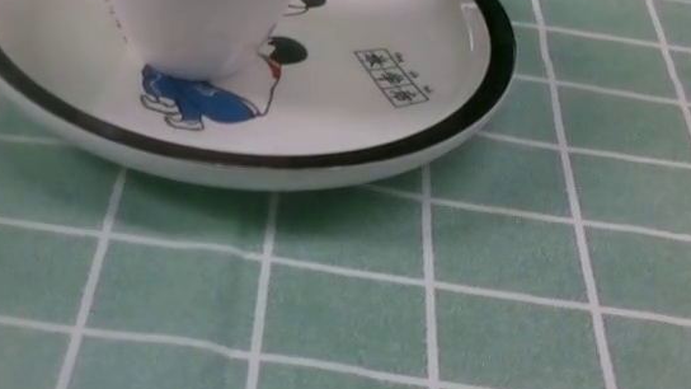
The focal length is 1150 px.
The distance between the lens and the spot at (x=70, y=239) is 33 centimeters.
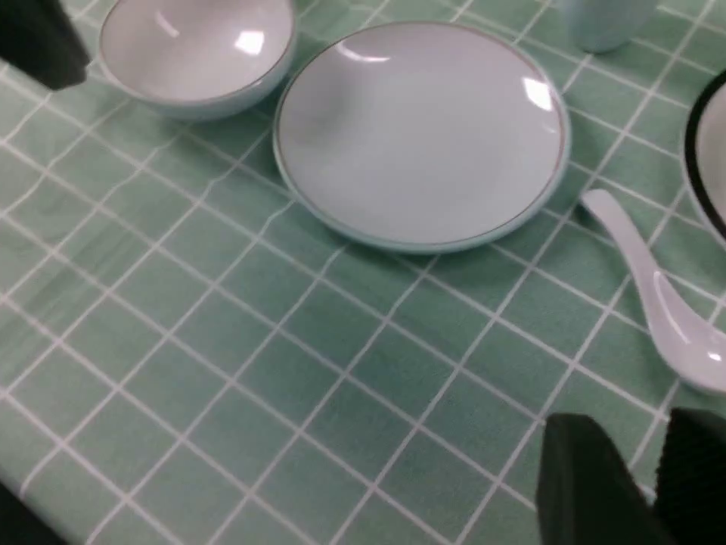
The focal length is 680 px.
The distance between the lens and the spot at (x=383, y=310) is 39 centimeters.
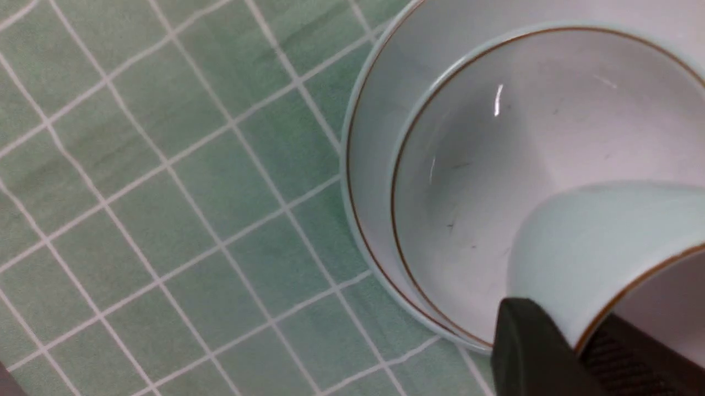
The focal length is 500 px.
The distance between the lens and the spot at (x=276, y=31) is 23 centimeters.
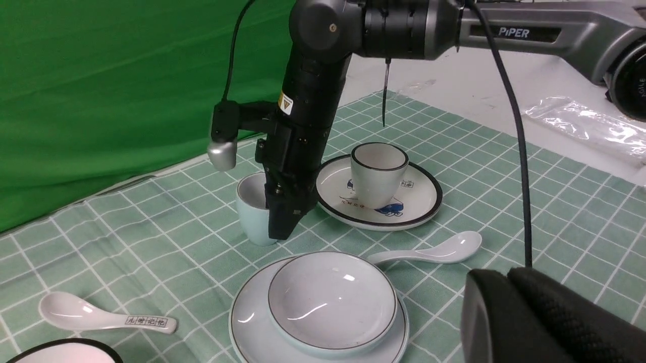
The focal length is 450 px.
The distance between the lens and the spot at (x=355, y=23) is 38 centimeters.
